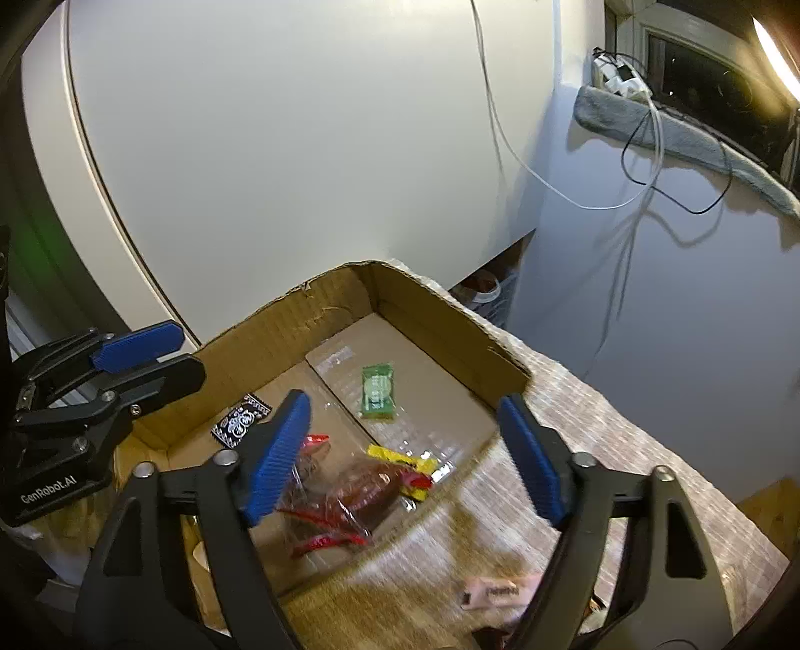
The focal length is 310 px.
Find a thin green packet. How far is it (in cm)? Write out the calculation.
Pixel: (376, 378)
Opposite edges: (362, 390), (393, 390)
Size in pixels = 393 - 362 = 31 px
Actual size ≈ 2.2 cm
Distance from the camera = focal length · actual size / size in pixels = 310 · 2.2 / 31 = 22.0 cm
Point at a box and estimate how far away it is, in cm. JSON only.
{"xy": [429, 332], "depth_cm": 23.2}
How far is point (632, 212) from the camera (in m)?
0.404
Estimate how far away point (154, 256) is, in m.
0.176
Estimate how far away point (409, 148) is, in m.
0.289
